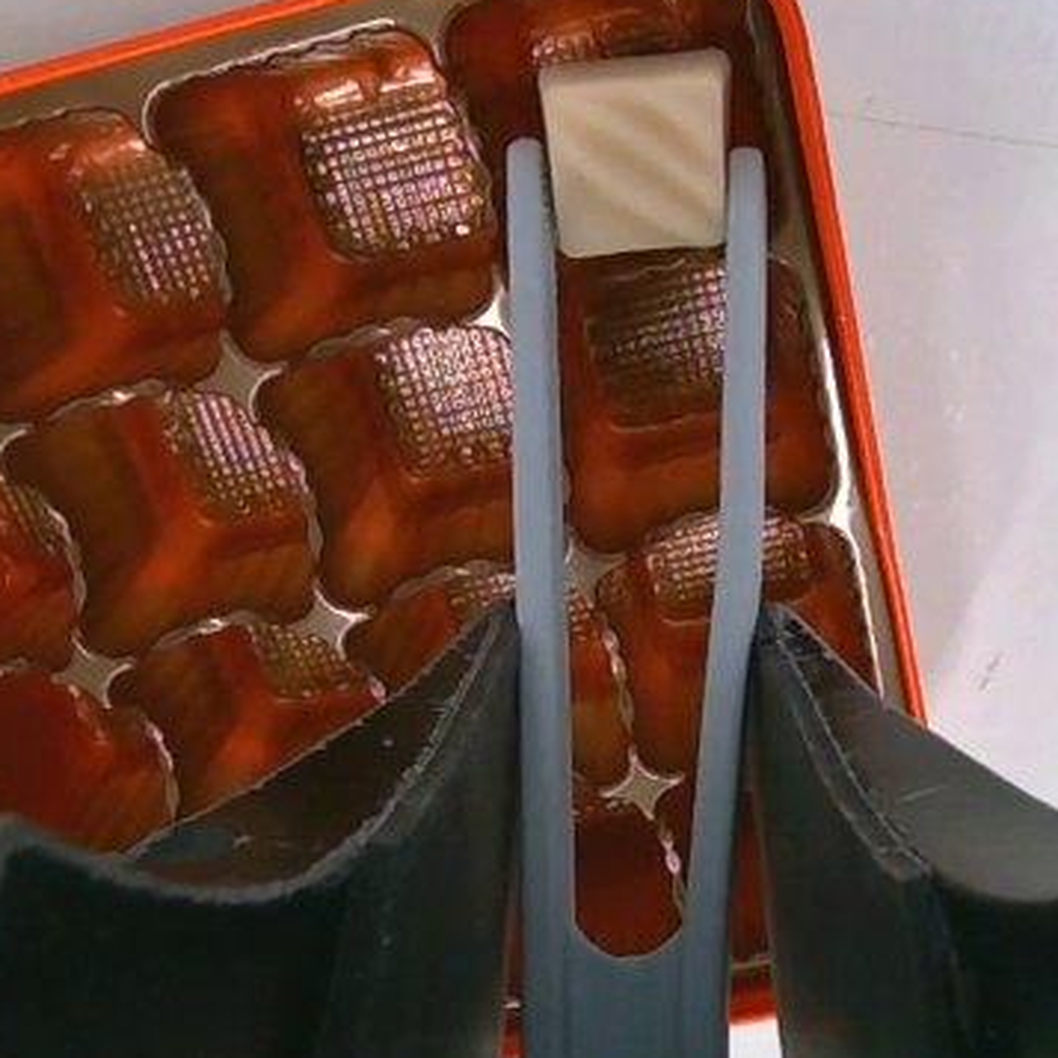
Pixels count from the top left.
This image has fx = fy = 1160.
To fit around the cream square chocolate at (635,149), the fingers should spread 21 mm.
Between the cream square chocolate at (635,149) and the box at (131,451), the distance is 101 mm.
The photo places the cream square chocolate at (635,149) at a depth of 137 mm.
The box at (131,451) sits 186 mm from the camera.
